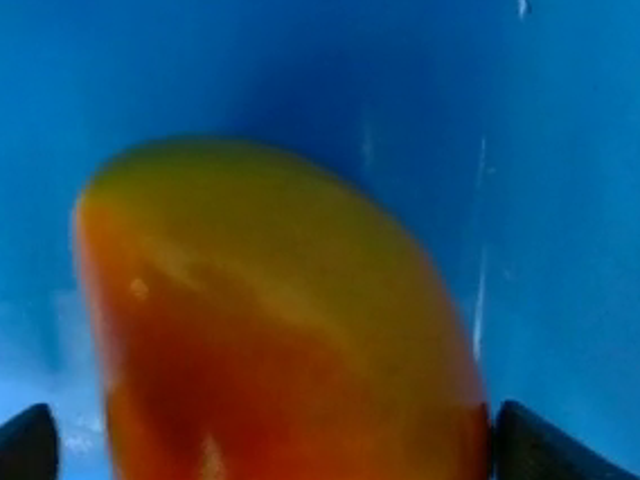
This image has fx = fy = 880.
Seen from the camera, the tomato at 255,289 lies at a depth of 116 millimeters.
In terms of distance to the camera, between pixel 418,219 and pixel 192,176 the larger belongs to pixel 418,219.
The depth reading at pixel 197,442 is 116 millimeters.
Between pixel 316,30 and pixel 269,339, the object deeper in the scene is pixel 316,30.
